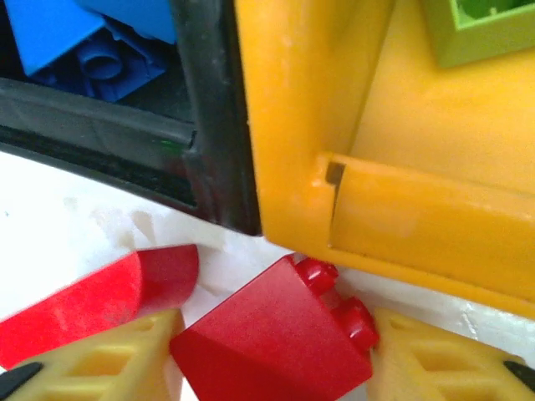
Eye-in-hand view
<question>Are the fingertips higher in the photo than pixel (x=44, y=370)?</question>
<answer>yes</answer>
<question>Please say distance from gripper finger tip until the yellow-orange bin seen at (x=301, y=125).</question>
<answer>65 millimeters</answer>
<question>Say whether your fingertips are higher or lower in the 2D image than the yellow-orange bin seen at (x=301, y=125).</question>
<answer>lower</answer>
